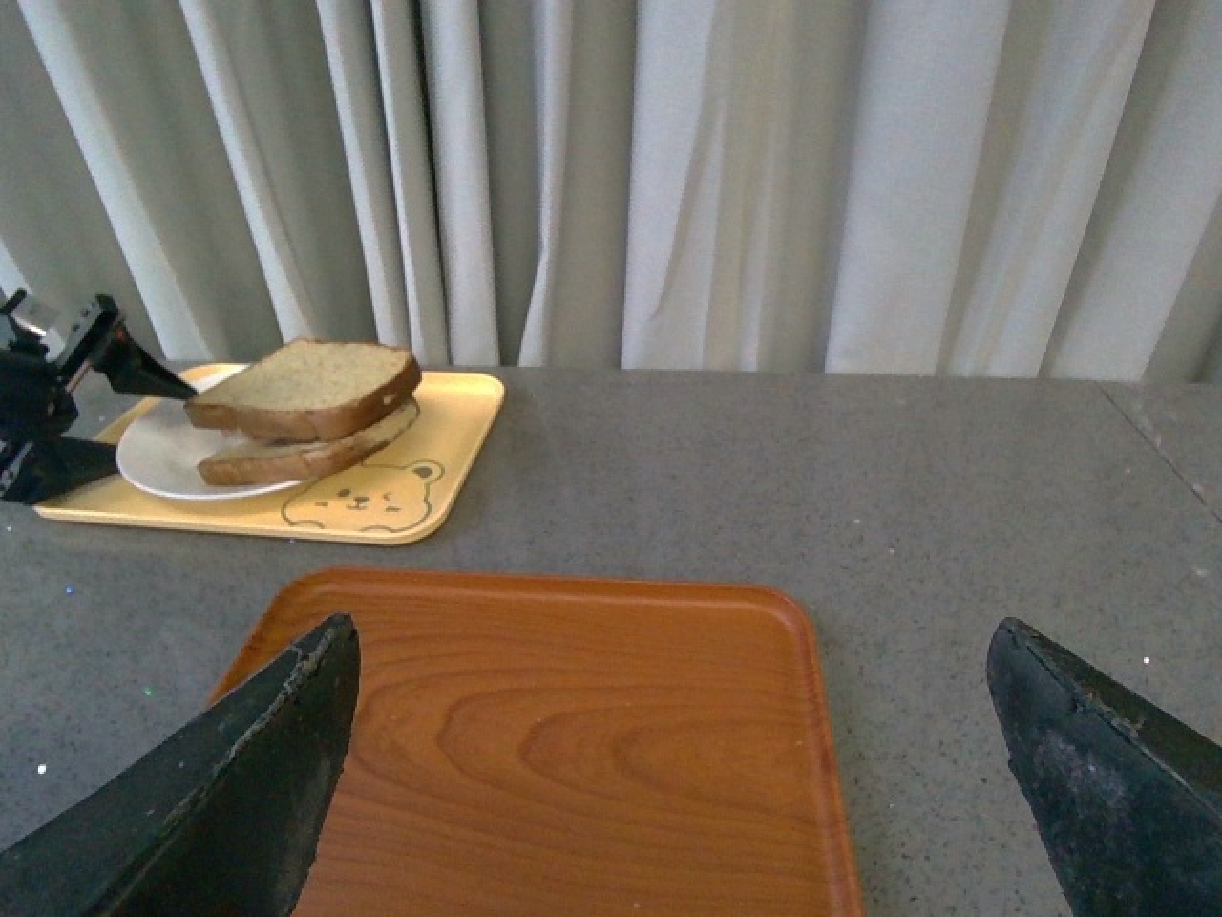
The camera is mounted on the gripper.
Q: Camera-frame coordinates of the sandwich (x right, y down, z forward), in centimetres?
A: (-19.7, -4.1, 50.6)
